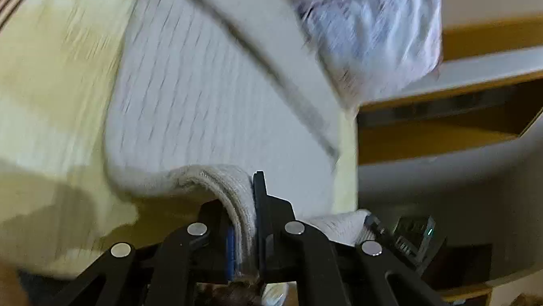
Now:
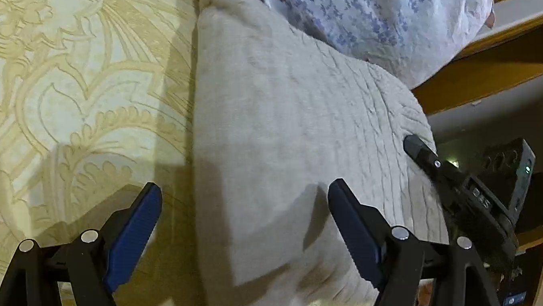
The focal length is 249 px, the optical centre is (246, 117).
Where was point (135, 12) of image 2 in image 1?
[271, 2]
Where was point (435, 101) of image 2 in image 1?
[394, 153]
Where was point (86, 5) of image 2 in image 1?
out of view
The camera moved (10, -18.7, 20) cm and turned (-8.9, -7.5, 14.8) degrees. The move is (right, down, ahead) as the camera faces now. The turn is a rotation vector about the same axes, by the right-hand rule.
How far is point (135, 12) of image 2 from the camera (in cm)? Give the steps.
Match in image 1: (271, 2)
Lens distortion: too large to triangulate
Depth ≈ 13.4 cm
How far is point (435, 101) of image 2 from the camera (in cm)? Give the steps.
Match in image 1: (394, 153)
Lens distortion: too large to triangulate
Depth ≈ 123.0 cm
